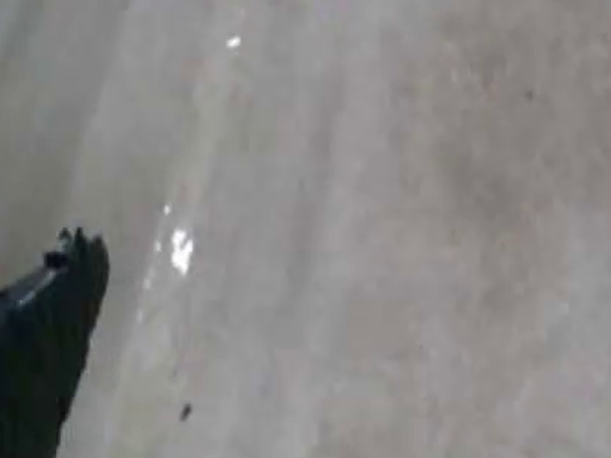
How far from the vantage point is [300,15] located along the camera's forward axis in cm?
73.6

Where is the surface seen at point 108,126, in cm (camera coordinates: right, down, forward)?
(-20.7, -8.1, 79.6)

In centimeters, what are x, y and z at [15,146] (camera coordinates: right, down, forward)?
(-32.8, -7.0, 85.9)

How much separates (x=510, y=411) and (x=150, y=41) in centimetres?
53.8

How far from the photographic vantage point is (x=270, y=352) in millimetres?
567

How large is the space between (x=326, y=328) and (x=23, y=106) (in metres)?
0.511

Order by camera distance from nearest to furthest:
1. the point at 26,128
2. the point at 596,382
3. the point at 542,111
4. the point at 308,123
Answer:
the point at 596,382 → the point at 542,111 → the point at 308,123 → the point at 26,128

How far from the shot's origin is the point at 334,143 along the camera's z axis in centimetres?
63.7

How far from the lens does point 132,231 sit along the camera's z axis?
70.2 cm

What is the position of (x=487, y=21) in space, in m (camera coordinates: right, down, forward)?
(0.155, -0.131, 0.620)

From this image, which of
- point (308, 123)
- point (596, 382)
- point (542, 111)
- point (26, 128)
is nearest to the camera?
point (596, 382)

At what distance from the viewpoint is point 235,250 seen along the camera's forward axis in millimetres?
632

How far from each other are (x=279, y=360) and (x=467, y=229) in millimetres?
159

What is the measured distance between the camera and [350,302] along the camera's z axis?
1.817ft

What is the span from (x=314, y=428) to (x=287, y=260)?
121mm

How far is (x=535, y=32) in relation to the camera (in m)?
0.591

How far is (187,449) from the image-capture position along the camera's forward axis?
56.2 centimetres

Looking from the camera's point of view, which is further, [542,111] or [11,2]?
[11,2]

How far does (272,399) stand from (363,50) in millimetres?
262

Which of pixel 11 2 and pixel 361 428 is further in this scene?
pixel 11 2

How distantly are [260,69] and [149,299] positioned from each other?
0.202 metres

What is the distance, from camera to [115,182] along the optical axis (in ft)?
2.454

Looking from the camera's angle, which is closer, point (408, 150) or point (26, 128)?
point (408, 150)
